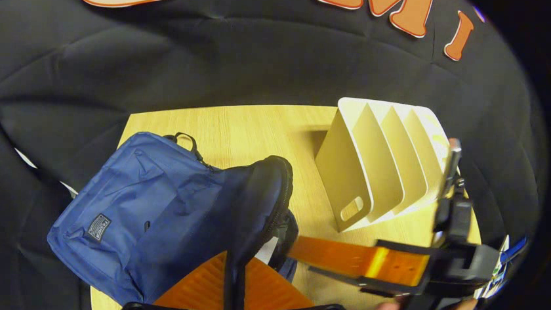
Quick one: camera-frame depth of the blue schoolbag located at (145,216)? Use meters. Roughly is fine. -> I'd say 0.26 meters.
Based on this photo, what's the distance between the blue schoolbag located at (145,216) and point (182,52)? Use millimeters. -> approx 397 millimeters
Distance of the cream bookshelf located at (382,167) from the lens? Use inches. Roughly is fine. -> Roughly 16 inches from the viewpoint.
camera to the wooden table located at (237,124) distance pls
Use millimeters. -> That's 574 millimeters.
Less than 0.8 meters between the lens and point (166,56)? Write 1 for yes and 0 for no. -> 1
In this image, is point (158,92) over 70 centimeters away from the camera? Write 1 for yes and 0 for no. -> 0
